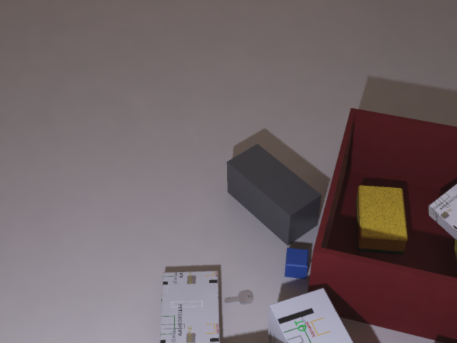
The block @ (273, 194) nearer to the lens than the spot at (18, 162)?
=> yes
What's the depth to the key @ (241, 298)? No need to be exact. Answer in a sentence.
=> From the lens, the key @ (241, 298) is about 85 cm away.
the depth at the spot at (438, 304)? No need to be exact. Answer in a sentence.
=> The spot at (438, 304) lies at roughly 76 cm from the camera.
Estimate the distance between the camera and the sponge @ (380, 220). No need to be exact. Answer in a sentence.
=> The sponge @ (380, 220) is at a depth of 89 cm.
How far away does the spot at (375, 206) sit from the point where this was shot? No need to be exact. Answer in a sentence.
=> The camera is separated from the spot at (375, 206) by 91 cm.
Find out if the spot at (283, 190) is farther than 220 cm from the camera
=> no
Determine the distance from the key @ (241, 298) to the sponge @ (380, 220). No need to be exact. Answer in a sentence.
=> The estimated distance from the sponge @ (380, 220) to the key @ (241, 298) is 22 cm.
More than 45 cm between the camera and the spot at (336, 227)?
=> yes
